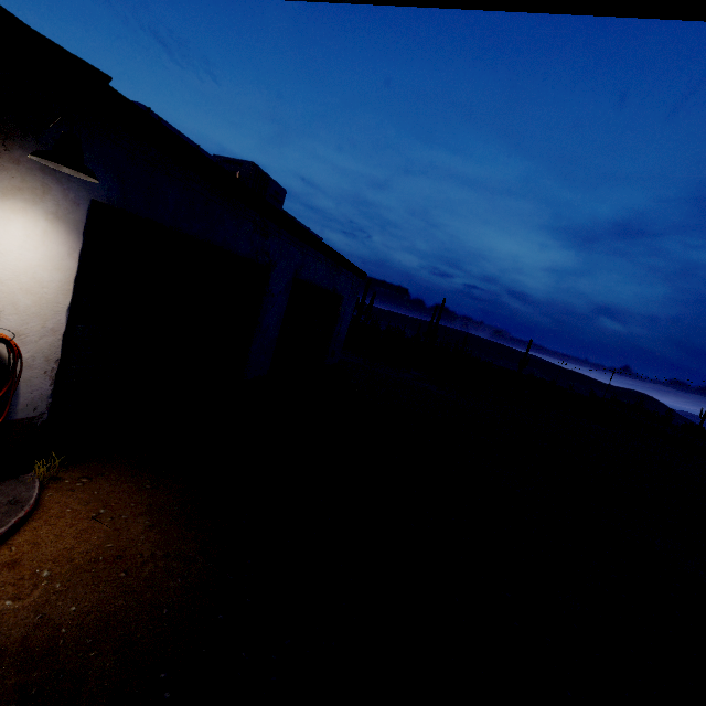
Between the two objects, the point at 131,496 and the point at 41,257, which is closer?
the point at 41,257

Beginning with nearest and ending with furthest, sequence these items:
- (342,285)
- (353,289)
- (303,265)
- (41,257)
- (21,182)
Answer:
1. (21,182)
2. (41,257)
3. (303,265)
4. (342,285)
5. (353,289)

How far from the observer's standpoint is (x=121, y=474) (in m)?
4.62

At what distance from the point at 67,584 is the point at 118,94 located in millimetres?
4507

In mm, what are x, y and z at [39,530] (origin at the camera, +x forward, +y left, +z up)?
(3369, 2995, -1690)

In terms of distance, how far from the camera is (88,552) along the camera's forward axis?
10.8 ft

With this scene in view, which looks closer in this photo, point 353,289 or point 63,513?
point 63,513

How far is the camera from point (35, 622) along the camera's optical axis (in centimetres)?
263

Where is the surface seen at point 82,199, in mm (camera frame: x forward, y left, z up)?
(3533, 2711, 1540)

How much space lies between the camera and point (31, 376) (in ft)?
11.9

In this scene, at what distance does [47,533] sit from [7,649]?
1.13m

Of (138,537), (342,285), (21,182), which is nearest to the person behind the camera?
(21,182)

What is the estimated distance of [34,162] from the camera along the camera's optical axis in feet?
10.2

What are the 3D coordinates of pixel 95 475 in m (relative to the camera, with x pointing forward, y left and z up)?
(4.44, 3.24, -1.55)

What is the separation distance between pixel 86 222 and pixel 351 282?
856cm

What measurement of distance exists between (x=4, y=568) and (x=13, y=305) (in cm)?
228

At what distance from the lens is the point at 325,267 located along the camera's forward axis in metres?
9.45

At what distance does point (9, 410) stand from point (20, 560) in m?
1.43

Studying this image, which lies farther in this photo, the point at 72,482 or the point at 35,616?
the point at 72,482

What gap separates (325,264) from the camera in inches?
368

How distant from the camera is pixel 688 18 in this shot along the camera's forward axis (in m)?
1.05

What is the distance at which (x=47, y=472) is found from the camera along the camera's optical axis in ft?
13.1

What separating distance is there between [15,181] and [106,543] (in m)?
3.40
